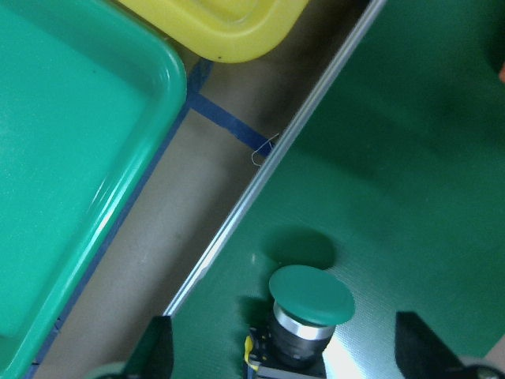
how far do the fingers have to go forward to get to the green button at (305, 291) ~0.5in
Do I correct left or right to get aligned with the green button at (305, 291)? right
